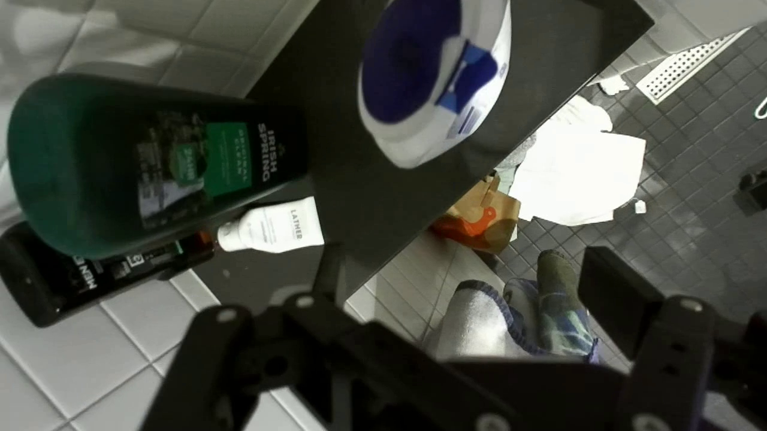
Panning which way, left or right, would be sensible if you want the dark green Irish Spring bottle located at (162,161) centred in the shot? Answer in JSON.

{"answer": "left"}

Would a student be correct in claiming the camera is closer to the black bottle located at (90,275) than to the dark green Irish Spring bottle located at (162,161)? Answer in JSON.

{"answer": "no"}

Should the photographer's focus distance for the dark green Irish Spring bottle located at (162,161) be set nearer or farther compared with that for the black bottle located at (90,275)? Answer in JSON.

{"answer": "nearer"}

